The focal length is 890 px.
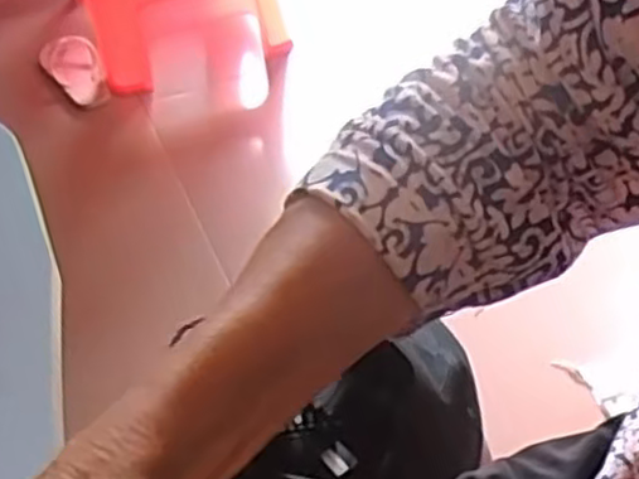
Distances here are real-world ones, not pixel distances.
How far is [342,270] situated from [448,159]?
0.055 metres

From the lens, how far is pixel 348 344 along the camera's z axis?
28.5 cm

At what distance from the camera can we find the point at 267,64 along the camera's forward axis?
1810 mm

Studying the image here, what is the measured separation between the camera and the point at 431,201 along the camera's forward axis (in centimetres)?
29.2

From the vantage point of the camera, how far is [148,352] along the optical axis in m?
1.801

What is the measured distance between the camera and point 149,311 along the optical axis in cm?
177.6

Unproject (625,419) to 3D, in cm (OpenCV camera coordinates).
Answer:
(15.0, 8.7, 42.9)

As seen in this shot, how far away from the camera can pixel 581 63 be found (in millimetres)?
287

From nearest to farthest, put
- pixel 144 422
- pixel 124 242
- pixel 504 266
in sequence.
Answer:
pixel 144 422 → pixel 504 266 → pixel 124 242

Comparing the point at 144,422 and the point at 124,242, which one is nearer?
the point at 144,422

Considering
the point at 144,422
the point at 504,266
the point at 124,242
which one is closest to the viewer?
the point at 144,422

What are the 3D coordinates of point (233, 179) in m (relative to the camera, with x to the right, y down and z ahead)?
(-0.166, -0.117, 1.734)

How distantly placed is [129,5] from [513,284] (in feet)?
4.557

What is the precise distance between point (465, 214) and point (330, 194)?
47mm

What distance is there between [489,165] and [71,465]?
0.537 ft

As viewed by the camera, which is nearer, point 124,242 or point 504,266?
point 504,266

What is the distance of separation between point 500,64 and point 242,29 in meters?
1.464

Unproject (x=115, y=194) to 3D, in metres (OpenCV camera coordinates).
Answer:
(-0.364, -0.081, 1.595)

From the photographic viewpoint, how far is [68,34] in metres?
1.838

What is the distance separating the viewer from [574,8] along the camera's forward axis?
0.922 feet

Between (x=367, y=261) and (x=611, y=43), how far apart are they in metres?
0.104

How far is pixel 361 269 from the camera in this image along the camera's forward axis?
28.2 centimetres
